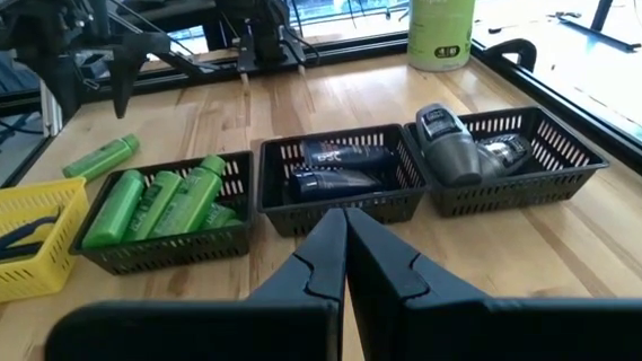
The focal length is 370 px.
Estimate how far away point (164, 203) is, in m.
0.35
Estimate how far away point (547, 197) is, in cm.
34.1
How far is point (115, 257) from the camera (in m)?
0.31
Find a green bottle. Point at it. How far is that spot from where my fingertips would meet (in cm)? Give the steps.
Where the fingertips would meet: pixel (349, 220), depth ~ 10.9 cm
Green bottle: pixel (105, 235), depth ~ 29.9 cm
Ahead = object depth - fingertip depth = 29.9 - 10.9 = 19.0 cm
Right of the fingertips ~ -18.2 cm
Down from the fingertips ~ 4.5 cm
Total distance = sqrt(ahead**2 + right**2 + down**2) = sqrt(19.0**2 + (-18.2)**2 + 4.5**2) = 26.7 cm
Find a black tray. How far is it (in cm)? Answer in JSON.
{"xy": [132, 257], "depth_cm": 31.3}
